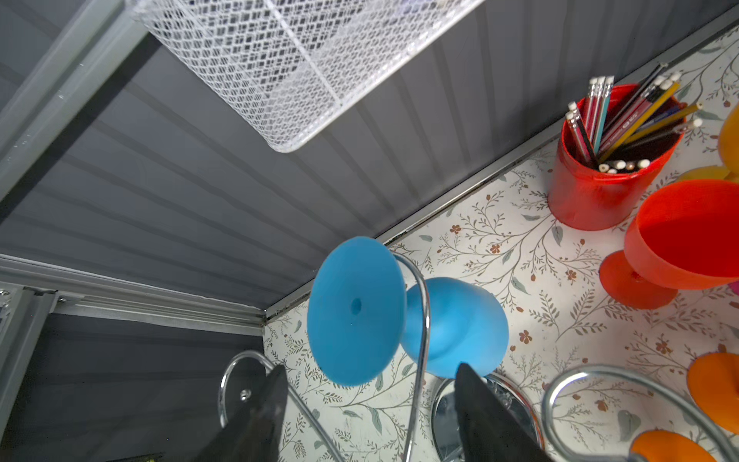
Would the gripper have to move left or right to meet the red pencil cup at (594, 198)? right
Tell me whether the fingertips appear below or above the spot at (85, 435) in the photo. above
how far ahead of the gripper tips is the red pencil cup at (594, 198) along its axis approximately 22.8 cm
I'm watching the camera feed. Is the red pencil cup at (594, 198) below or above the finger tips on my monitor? above
